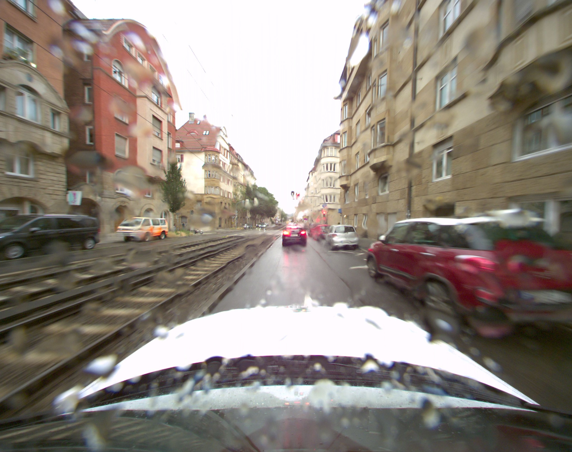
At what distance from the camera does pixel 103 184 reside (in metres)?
18.4

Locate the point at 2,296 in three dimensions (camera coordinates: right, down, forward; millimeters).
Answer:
(-6026, 1491, 4494)

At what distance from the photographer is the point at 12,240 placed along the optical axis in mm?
8755

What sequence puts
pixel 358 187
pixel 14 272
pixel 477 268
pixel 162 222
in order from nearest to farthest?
pixel 477 268 → pixel 14 272 → pixel 162 222 → pixel 358 187

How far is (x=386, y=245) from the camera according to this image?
4.97 m

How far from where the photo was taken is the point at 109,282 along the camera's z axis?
17.2 ft

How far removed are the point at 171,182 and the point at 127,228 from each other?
820 centimetres

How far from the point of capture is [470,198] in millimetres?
8147

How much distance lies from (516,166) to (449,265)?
6.16 m

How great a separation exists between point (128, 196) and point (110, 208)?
2535mm

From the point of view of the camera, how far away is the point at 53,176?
47.5 ft

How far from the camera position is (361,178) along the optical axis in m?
21.1

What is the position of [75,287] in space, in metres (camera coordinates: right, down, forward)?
(-4.69, 1.36, 4.68)

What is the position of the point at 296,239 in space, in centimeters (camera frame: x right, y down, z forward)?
(48, 99, 1469)

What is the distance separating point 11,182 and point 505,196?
2361cm

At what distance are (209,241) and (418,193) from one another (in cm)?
1531

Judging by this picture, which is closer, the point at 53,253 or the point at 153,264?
the point at 153,264

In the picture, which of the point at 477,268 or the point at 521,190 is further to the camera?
the point at 521,190

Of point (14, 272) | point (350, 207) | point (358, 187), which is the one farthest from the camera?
point (350, 207)

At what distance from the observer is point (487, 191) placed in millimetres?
7444

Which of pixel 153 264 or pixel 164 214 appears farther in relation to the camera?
pixel 164 214

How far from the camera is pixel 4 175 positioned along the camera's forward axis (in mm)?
12004

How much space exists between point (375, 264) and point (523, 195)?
520 centimetres
